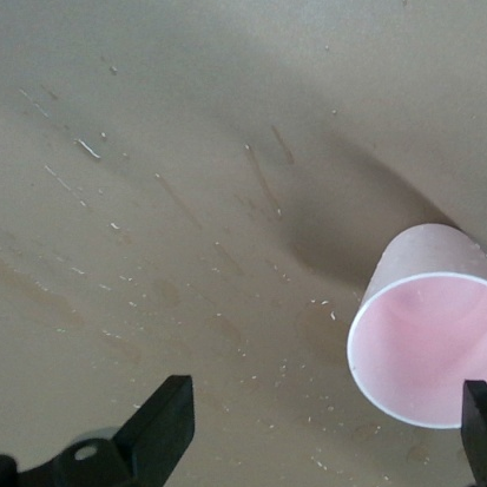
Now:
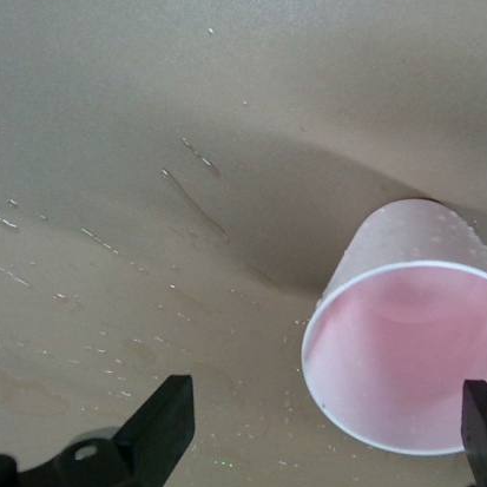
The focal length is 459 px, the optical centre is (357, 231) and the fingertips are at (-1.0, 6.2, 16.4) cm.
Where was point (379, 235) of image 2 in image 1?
[425, 247]
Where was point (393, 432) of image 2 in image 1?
[397, 403]
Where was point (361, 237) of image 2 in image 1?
[407, 245]
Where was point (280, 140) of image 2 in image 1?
[352, 149]
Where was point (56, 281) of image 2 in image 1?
[115, 212]
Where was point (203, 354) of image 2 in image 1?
[224, 308]
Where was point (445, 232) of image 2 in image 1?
[479, 259]
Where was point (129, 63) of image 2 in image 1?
[250, 52]
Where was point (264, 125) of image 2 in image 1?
[344, 133]
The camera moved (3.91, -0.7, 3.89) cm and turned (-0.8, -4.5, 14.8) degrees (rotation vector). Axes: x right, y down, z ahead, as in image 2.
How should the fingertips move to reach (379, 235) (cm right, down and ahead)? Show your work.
Same point in image 1: (425, 247)
Lens distortion: small
Without the rotation = (425, 247) rotated by (0.8, 4.5, -14.8) degrees = (463, 218)
Shift in x = 463 - 379 = 84 px
Pixels from centre = 463 - 357 = 106 px
Depth = (focal length * move right - pixels from centre * move ahead) / shift = (459 * 3.91 - 106 * 3.89) / 84 = (1794.69 - 412.34) / 84 = 1382.35 / 84 = 16.5 cm
Right of the camera = (x - centre x) * depth / focal length = (379 - 357) * 16.5 / 459 = 0.8 cm
Down from the camera = (y - centre y) * depth / focal length = (235 - 231) * 16.5 / 459 = 0.1 cm
Offset = (right, down, depth) - fingertips = (0.8, 0.1, 16.5) - (-1.0, 6.2, 16.4) = (1.8, -6.1, 0.1) cm
Between the fingers? no
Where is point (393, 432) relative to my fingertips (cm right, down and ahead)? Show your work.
Same point in image 1: (397, 403)
Lens distortion: small
Without the rotation = (397, 403) rotated by (0.8, 4.5, -14.8) degrees = (475, 377)
Shift in x = 475 - 393 = 82 px
Pixels from centre = 475 - 357 = 118 px
Depth = (focal length * move right - pixels from centre * move ahead) / shift = (459 * 3.91 - 118 * 3.89) / 82 = (1794.69 - 459.02) / 82 = 1335.67 / 82 = 16.3 cm
Right of the camera = (x - centre x) * depth / focal length = (393 - 357) * 16.3 / 459 = 1.3 cm
Down from the camera = (y - centre y) * depth / focal length = (432 - 231) * 16.3 / 459 = 7.1 cm
Offset = (right, down, depth) - fingertips = (1.3, 7.1, 16.3) - (-1.0, 6.2, 16.4) = (2.3, 0.9, -0.1) cm
Between the fingers? maybe
